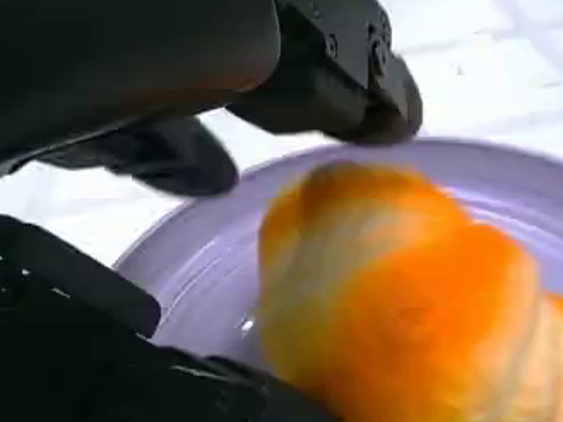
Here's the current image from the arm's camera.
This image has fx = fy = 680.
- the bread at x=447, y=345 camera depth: 5 in
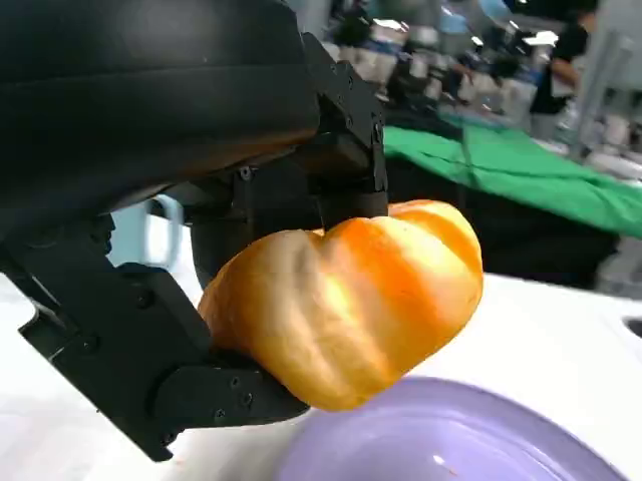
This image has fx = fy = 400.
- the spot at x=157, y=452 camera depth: 3 in
